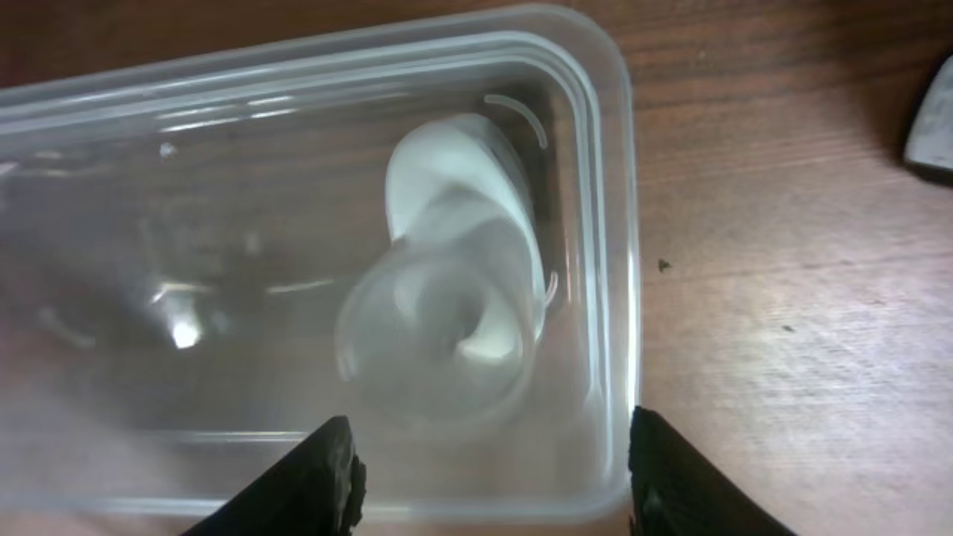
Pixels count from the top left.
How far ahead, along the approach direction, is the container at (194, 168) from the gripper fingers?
15.4 cm

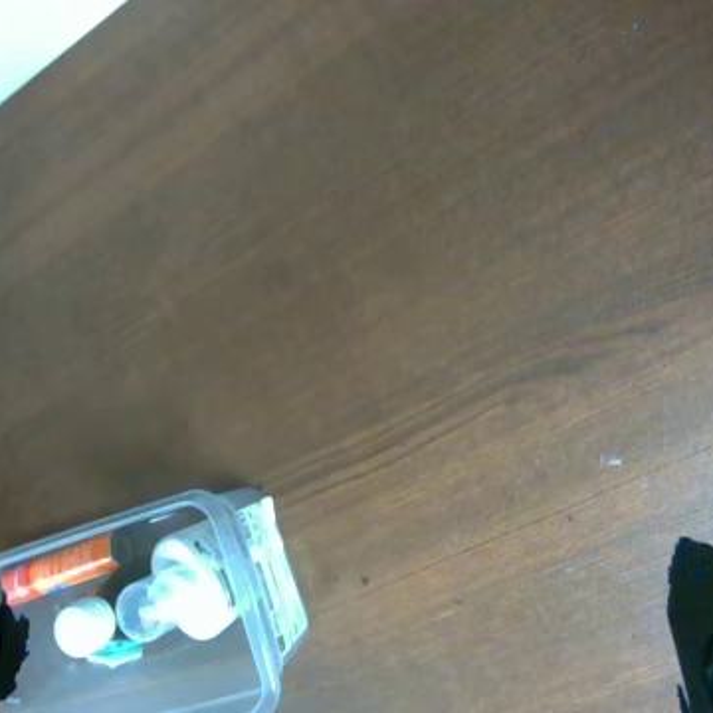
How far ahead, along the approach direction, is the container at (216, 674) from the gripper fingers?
25.6 cm

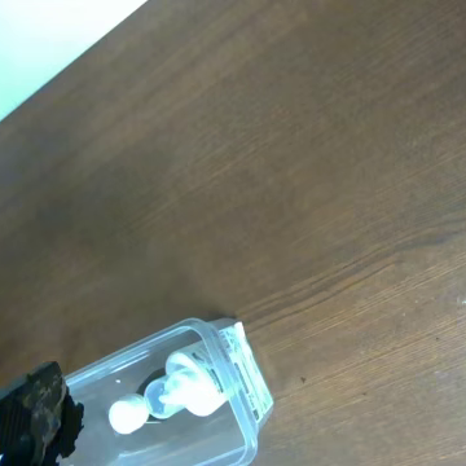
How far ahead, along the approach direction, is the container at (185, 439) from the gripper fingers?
26.3 cm

